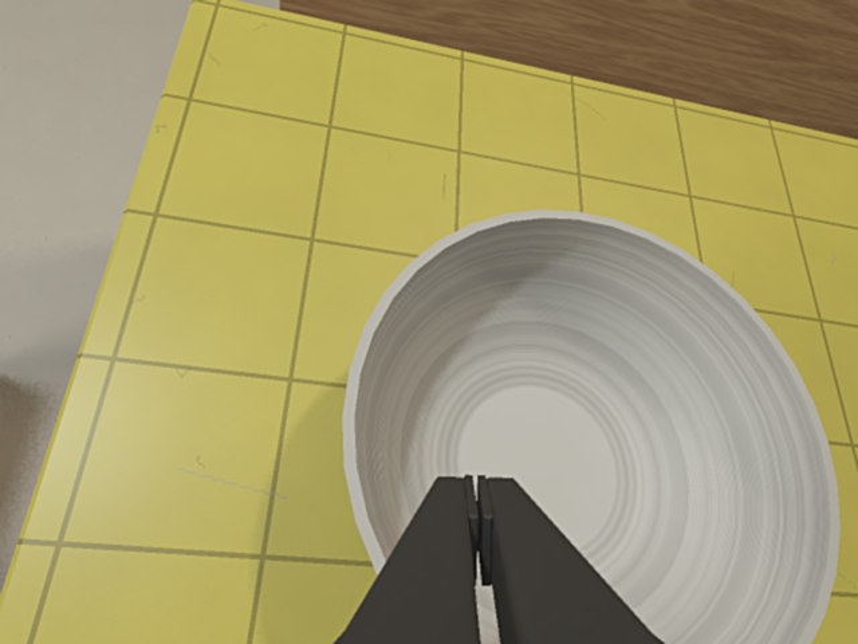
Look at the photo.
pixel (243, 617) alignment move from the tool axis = Left: 6.4 centimeters and down: 6.0 centimeters
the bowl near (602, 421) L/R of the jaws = Right
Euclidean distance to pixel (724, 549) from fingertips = 11.9 centimeters
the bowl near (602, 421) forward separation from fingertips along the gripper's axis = 10.4 centimeters
